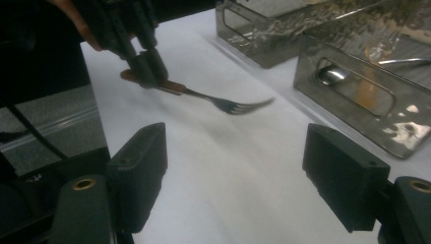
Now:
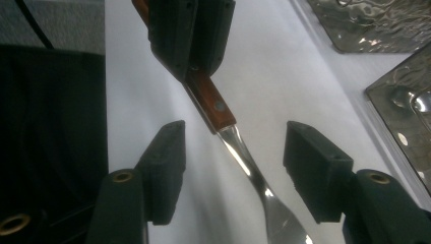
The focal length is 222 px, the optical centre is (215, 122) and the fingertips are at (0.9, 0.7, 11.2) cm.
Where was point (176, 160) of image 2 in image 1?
[151, 164]
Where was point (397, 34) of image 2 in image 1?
[298, 40]
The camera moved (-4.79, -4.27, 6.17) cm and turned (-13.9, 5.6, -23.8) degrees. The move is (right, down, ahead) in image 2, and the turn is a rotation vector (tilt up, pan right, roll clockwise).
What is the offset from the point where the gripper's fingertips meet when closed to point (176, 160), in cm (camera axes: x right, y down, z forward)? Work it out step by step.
Match in image 1: (151, 164)
Lens distortion: small
Without the rotation = (151, 164) rotated by (13.9, -5.6, 23.8) degrees = (127, 77)
Parallax in y = 77 - 160 = -83 px
Pixels from centre = 77 - 122 = -45 px
Depth = (focal length · move down - pixels from centre · move ahead) / parallax = (222 · (-4.27) - (-45) · 6.17) / (-83) = (-947.94 - (-277.65)) / (-83) = -670.29 / (-83) = 8.1 cm
Right of the camera = (x - centre x) · depth / focal length = (176 - 215) · 8.1 / 222 = -1.4 cm
Down from the camera = (y - centre y) · depth / focal length = (160 - 122) · 8.1 / 222 = 1.4 cm
Offset = (right, down, depth) - fingertips = (-1.4, 1.4, 8.1) - (0.9, 0.7, 11.2) = (-2.3, 0.7, -3.1) cm
Would closing now pinch that exact spot? maybe
